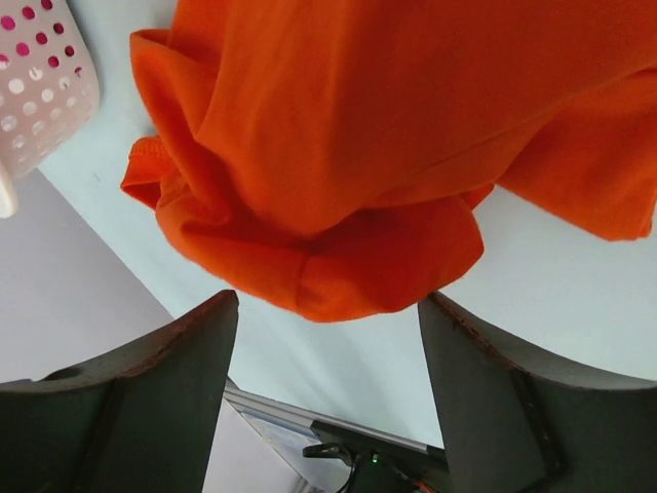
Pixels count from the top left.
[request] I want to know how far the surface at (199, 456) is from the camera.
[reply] 104 mm
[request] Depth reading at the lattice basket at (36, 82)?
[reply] 209 mm
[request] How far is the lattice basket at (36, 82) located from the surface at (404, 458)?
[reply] 411 mm
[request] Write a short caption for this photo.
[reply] Crumpled fabric between gripper jaws
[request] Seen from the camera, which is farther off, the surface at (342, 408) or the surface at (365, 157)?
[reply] the surface at (342, 408)
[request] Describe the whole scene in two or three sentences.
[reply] A bright orange piece of fabric lies crumpled on a pale surface, with two dark gripper jaws reaching in from the bottom of the view. Part of a light-coloured container with round holes shows in the top left corner. Beyond the edge of the surface, some dark equipment with a small green light can be seen near the bottom.
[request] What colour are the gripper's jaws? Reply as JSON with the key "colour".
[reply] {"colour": "black"}
